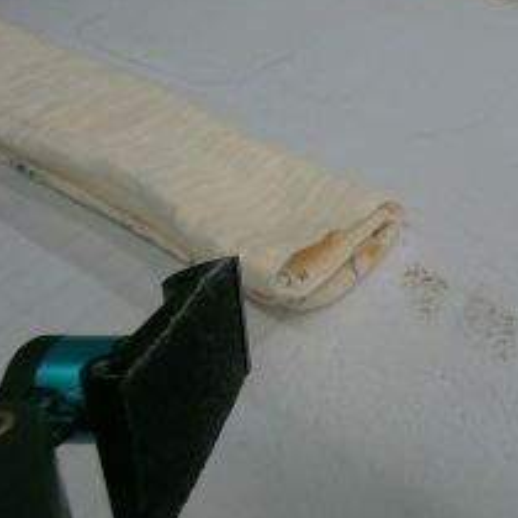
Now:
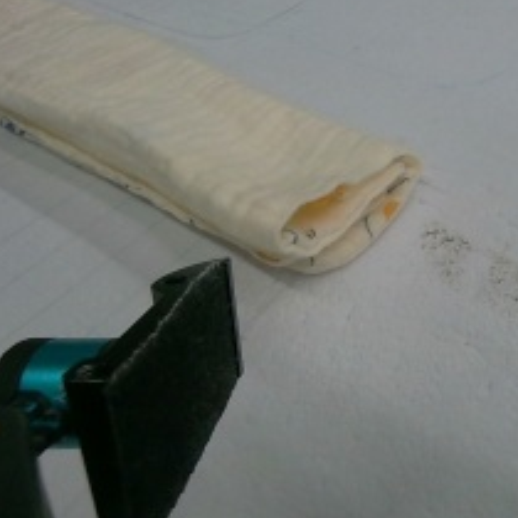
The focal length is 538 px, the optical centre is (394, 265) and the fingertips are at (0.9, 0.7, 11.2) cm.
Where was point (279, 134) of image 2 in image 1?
[275, 181]
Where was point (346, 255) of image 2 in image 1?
[334, 293]
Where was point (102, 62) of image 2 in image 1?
[110, 111]
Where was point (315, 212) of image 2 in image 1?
[308, 256]
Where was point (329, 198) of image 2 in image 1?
[320, 244]
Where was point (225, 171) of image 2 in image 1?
[226, 217]
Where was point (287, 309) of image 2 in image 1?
[278, 343]
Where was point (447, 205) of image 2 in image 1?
[427, 247]
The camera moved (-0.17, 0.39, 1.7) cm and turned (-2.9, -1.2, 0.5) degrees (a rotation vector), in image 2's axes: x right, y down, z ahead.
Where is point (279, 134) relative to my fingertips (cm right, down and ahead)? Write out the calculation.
Match in image 1: (275, 181)
Lens distortion: small
Corrected for the turn = (275, 181) rotated by (2.9, 1.2, -0.5) degrees = (285, 154)
Shift in y = 154 − 134 = 20 px
Pixels from centre = 154 − 265 = -111 px
Depth = (focal length × move down − pixels from centre × move ahead) / shift = (538 × 0.39 − (-111) × 1.7) / 20 = (209.82 − (-188.7)) / 20 = 398.52 / 20 = 19.9 cm
Right of the camera = (x − centre x) × depth / focal length = (279 − 394) × 19.9 / 538 = -4.3 cm
Down from the camera = (y − centre y) × depth / focal length = (134 − 265) × 19.9 / 538 = -4.8 cm
Offset = (right, down, depth) − fingertips = (-4.3, -4.8, 19.9) − (0.9, 0.7, 11.2) = (-5.2, -5.5, 8.7) cm
Between the fingers? no
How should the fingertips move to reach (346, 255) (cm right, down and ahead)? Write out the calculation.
Match in image 1: (334, 293)
Lens distortion: small
Corrected for the turn = (334, 293) rotated by (2.9, 1.2, -0.5) degrees = (346, 266)
Shift in y = 266 − 255 = 11 px
Pixels from centre = 266 − 265 = 1 px
Depth = (focal length × move down − pixels from centre × move ahead) / shift = (538 × 0.39 − 1 × 1.7) / 11 = (209.82 − 1.7) / 11 = 208.12 / 11 = 18.9 cm
Right of the camera = (x − centre x) × depth / focal length = (346 − 394) × 18.9 / 538 = -1.7 cm
Down from the camera = (y − centre y) × depth / focal length = (255 − 265) × 18.9 / 538 = -0.4 cm
Offset = (right, down, depth) − fingertips = (-1.7, -0.4, 18.9) − (0.9, 0.7, 11.2) = (-2.6, -1.1, 7.7) cm
Between the fingers? no
